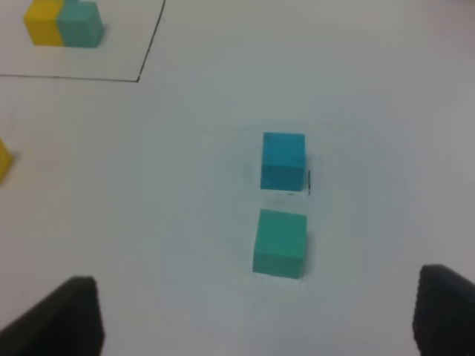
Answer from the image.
Would a 70 cm advance of the TCP along its approach vector fall short of the blue cube seen at x=283, y=173? Write 1 for yes and 0 for no.
0
You're trying to reach the teal cube seen at x=280, y=239. Move left or right?
Should be right.
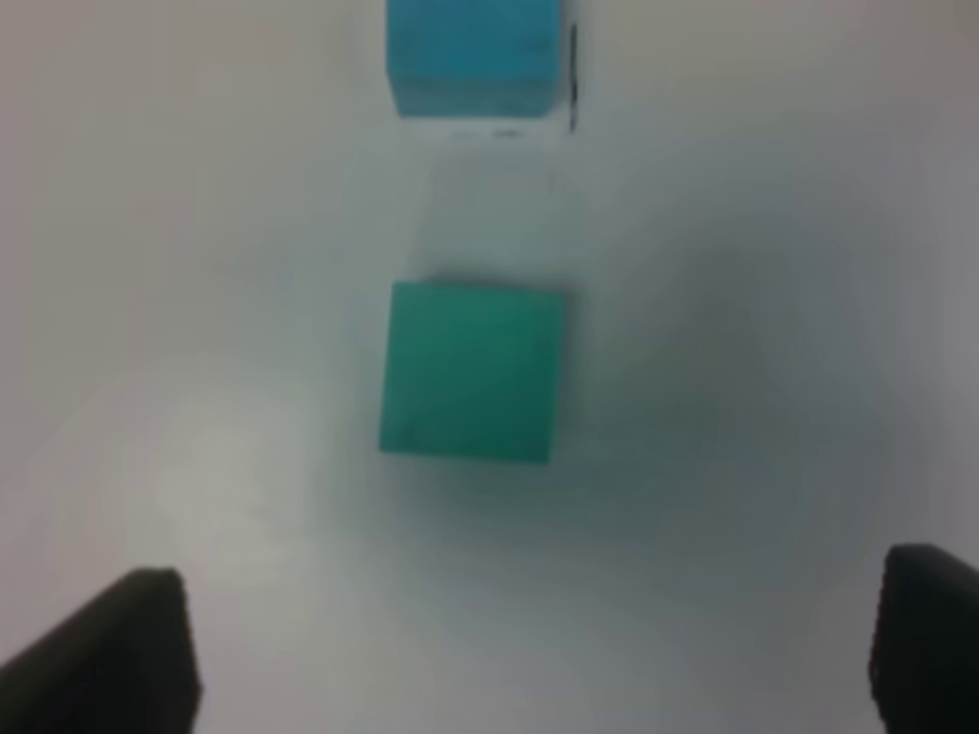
Would a 20 cm advance of the TCP along its approach vector fall short of the teal block seen at x=474, y=352? Write 1 for yes and 0 for no.
0
